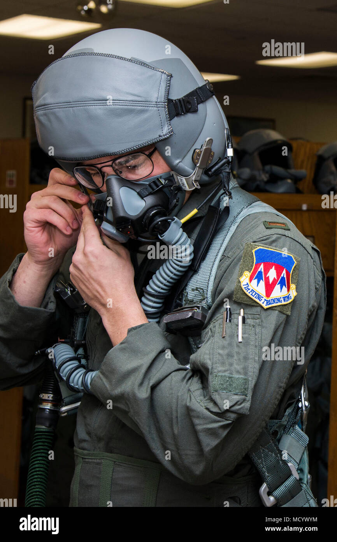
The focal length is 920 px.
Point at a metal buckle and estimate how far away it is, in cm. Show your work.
Position in the image: (200, 166)
Edge pixels: (183, 188), (212, 140)
Size in pixels = √((212 − 183)² + (188 − 140)²) = 56 px
Actual size ≈ 8.1 cm
Distance from the camera = focal length × actual size ÷ size in pixels = 920 × 8.1 ÷ 56 = 133.1 cm
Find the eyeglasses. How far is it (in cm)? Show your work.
Position in the image: (119, 166)
Edge pixels: (76, 177), (152, 162)
Size in pixels = √((152 − 76)² + (177 − 162)²) = 77 px
Actual size ≈ 10.9 cm
Distance from the camera = focal length × actual size ÷ size in pixels = 920 × 10.9 ÷ 77 = 130.2 cm
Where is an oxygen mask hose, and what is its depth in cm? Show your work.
Position in the image: (43, 439)
Edge pixels: (33, 505), (51, 363)
Size in pixels = √((51 − 33)² + (505 − 363)²) = 143 px
Actual size ≈ 23.0 cm
Distance from the camera = focal length × actual size ÷ size in pixels = 920 × 23.0 ÷ 143 = 148.0 cm
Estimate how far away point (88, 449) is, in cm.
131.4
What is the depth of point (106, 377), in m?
1.218
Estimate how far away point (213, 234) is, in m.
1.304
